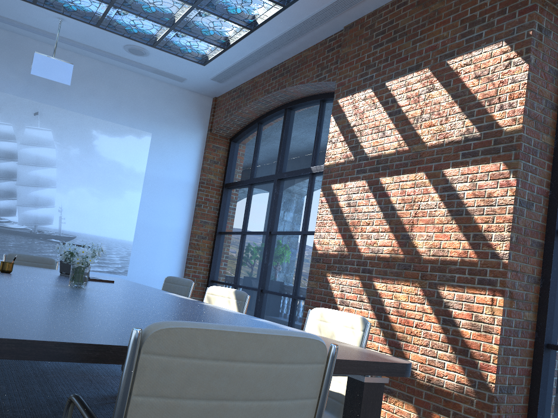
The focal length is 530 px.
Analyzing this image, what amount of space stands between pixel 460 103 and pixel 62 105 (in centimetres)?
603

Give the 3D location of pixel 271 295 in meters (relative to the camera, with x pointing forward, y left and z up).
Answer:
(7.24, 0.11, -1.20)

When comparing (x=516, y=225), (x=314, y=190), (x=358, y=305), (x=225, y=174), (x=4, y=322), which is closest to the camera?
(x=4, y=322)

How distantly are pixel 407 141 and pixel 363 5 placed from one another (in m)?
1.73

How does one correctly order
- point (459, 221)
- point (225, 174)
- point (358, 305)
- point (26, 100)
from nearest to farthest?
point (459, 221)
point (358, 305)
point (26, 100)
point (225, 174)

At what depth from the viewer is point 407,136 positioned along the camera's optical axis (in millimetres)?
4813

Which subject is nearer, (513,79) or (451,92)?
(513,79)

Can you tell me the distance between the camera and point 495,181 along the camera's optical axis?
12.8 feet

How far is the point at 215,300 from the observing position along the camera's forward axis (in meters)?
4.18

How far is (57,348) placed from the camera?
4.31 feet

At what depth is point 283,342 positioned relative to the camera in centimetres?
127

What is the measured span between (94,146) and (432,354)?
20.2ft

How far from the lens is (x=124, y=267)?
27.4 feet

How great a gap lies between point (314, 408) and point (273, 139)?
271 inches

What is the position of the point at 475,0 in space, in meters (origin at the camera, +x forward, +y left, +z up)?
(4.44, -1.63, 1.73)

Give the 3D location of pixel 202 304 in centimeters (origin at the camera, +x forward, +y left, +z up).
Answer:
(344, 50, -63)

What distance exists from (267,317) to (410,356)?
3238 mm

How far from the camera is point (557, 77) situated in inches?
159

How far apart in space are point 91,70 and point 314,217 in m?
4.30

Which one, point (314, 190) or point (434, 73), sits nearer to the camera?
point (434, 73)

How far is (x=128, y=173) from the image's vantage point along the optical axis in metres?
8.46

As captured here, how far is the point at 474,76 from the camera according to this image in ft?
14.0

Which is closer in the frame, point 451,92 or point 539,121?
point 539,121
